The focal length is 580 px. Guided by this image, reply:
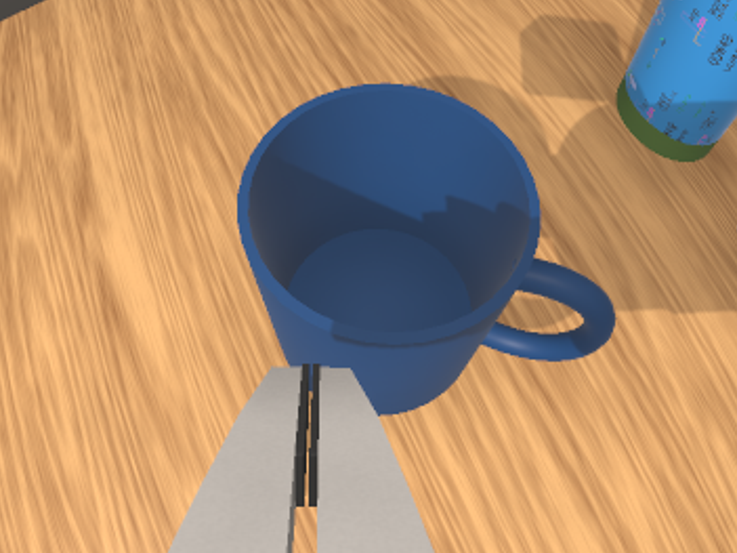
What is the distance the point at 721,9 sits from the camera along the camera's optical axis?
0.186m

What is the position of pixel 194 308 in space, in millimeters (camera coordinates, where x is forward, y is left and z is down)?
(228, 71, 13)

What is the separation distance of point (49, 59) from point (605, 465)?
360 mm

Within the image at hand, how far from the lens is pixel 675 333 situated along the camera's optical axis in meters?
0.228

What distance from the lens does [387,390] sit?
17.4 centimetres

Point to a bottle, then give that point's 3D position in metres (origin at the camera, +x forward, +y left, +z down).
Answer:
(725, 22), at (0.189, -0.147, -0.103)

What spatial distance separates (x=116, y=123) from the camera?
0.882 ft

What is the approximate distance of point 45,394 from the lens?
0.688ft

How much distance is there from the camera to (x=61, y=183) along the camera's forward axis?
0.253m

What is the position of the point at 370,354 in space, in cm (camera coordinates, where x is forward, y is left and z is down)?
(14.0, -0.1, 1.9)

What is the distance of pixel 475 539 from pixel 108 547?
0.138m

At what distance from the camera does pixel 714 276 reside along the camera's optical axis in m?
0.241

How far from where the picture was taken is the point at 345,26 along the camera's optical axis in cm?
29.9

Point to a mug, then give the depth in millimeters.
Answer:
(402, 242), 238 millimeters
